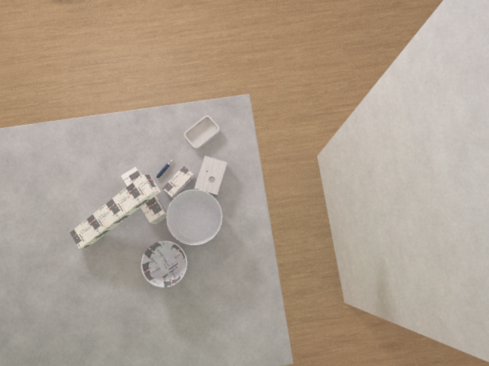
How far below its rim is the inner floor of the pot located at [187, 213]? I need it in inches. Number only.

2

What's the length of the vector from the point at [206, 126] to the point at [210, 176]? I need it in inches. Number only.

5

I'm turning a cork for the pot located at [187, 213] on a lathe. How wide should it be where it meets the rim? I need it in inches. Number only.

5

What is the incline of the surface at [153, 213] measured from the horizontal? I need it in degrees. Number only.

0

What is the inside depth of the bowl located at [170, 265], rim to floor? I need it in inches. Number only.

2

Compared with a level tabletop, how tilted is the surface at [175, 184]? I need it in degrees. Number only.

1

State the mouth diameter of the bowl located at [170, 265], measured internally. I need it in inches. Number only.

4

